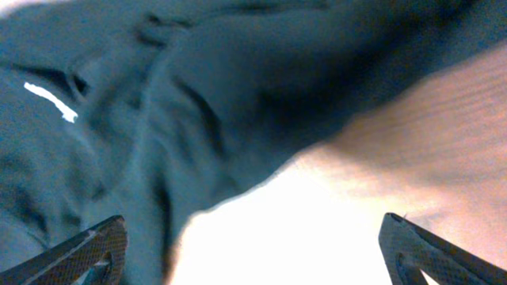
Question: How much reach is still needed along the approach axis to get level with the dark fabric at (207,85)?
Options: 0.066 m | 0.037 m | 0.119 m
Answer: 0.119 m

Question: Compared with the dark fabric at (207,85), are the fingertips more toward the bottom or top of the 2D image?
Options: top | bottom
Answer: bottom

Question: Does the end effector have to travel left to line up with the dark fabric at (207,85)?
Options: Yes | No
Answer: Yes

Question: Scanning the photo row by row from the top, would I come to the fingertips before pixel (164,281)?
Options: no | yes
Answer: yes

